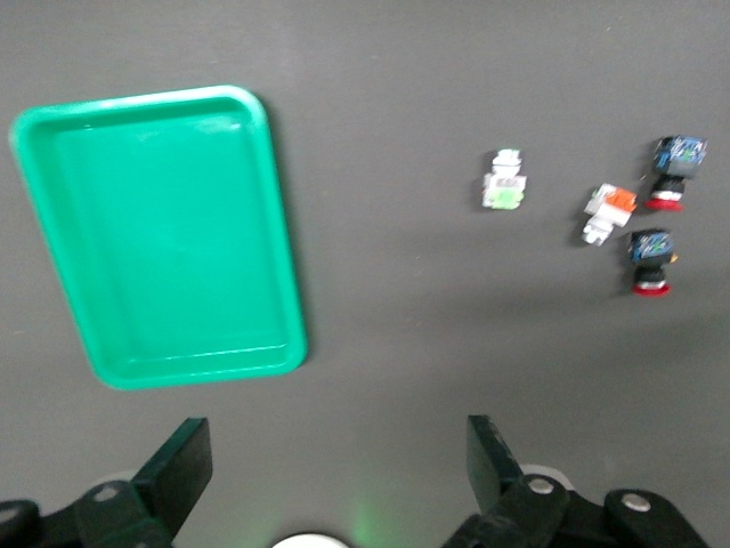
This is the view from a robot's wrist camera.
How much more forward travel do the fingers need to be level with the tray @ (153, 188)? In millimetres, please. Still 347 mm.
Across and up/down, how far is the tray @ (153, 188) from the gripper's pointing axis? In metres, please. Go 0.234 m left and 0.134 m up.
